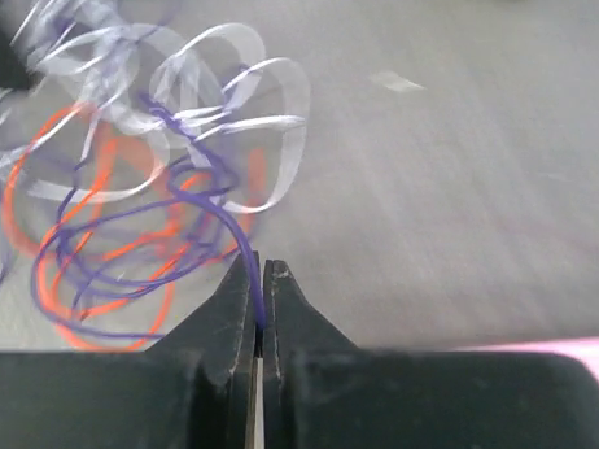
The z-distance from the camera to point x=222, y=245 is 28 cm.
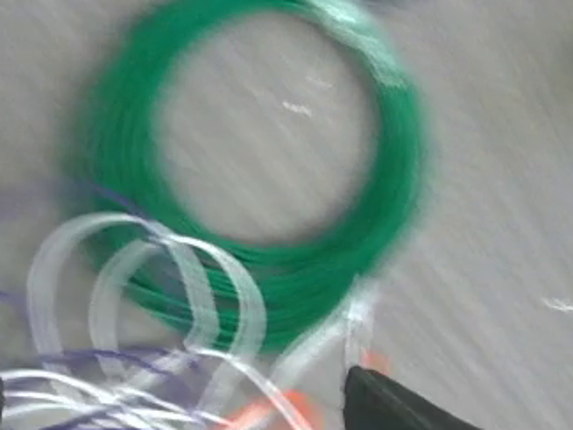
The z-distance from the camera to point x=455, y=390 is 32 cm.
